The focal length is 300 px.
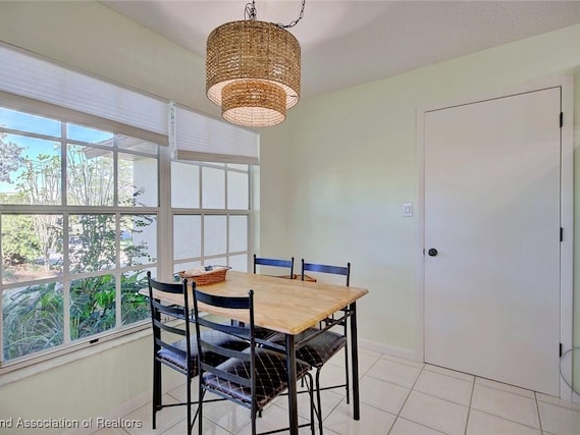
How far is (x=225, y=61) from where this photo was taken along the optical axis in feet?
4.39

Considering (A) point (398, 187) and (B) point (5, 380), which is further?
(A) point (398, 187)

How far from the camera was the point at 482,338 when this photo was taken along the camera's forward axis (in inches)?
91.1

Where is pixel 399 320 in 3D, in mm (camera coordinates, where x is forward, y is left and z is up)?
(2664, -960, -909)

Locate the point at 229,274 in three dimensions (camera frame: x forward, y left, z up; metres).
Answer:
(2.20, 0.45, -0.42)

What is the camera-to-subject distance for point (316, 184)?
3.15 meters

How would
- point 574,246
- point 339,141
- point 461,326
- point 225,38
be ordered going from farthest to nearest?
point 339,141 > point 461,326 > point 574,246 > point 225,38

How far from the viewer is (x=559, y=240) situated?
80.7 inches

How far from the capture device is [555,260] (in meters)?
2.06

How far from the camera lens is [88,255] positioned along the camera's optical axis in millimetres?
1727

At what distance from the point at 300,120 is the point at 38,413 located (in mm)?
3022

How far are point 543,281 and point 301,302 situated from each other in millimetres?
1772

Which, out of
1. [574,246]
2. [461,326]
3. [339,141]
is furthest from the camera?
[339,141]

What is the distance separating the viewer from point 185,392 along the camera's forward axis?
2075 mm

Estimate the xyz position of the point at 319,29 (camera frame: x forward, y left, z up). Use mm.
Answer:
(1961, -191, 1236)

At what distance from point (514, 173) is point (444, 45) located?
1053mm

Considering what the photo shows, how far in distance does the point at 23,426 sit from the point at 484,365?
114 inches

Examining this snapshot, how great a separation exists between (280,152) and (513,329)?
2501 mm

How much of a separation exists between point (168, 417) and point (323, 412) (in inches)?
38.0

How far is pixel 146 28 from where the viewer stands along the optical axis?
6.38 feet

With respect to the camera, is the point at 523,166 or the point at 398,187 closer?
the point at 523,166

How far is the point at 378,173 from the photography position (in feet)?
9.06

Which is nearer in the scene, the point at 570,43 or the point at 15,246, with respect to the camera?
the point at 15,246
